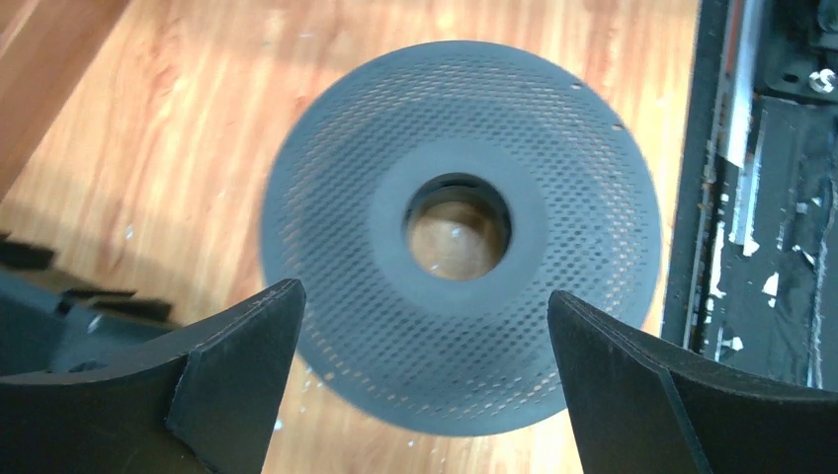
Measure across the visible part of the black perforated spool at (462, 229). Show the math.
Actual size ≈ 19.6 cm
Endpoints: (324, 380), (590, 90)
Apparent size = sqrt((590 - 324)^2 + (380 - 90)^2) = 394 px
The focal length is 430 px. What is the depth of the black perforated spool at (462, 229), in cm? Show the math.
Distance = focal length * actual size / apparent size = 430 * 19.6 / 394 = 21.4 cm
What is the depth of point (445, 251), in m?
0.277
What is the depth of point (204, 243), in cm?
28.1
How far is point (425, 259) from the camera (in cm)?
27.6
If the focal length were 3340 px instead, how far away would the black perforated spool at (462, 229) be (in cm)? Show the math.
Distance = focal length * actual size / apparent size = 3340 * 19.6 / 394 = 166.2 cm
